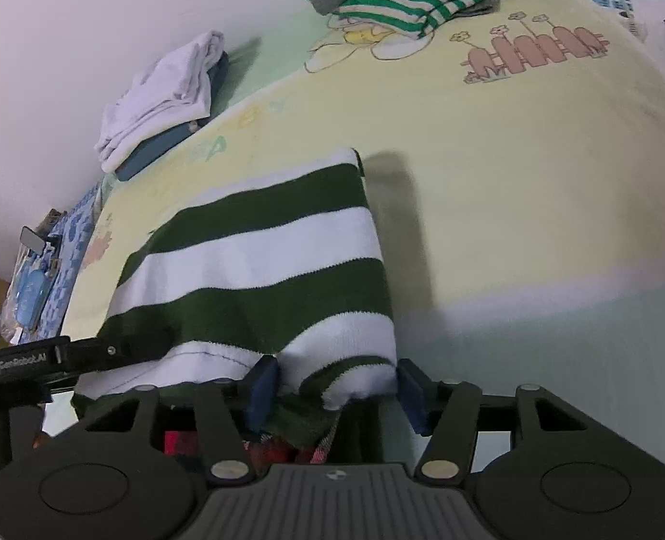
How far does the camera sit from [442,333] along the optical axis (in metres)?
0.164

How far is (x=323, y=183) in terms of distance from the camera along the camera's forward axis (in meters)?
0.173

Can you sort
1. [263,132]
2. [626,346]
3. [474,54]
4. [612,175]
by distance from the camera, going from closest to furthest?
1. [626,346]
2. [612,175]
3. [474,54]
4. [263,132]

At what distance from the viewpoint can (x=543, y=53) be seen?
20.1 cm

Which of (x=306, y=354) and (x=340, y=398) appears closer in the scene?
(x=340, y=398)

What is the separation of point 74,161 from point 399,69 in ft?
3.052

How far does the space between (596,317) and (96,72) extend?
0.873m

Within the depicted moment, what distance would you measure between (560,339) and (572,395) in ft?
0.084

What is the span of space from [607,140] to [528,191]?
65 mm

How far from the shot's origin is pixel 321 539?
40mm

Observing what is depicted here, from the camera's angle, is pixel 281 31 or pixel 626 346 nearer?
pixel 626 346

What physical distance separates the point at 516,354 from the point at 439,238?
0.247 feet

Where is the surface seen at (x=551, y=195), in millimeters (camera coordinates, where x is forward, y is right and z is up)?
(161, 115, 40)

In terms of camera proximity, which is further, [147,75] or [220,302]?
[147,75]

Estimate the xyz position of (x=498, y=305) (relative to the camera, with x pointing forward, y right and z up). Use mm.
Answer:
(154, 77, -16)

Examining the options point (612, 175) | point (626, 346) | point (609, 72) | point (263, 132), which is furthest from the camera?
point (263, 132)

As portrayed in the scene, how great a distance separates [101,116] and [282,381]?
0.850 m

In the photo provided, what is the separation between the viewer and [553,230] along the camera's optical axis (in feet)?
0.504

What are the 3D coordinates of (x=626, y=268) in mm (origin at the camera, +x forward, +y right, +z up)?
(125, 136, 2)

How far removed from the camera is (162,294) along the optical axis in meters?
0.197

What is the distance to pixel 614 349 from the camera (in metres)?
0.115

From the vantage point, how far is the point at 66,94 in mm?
582

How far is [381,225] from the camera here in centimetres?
21.2
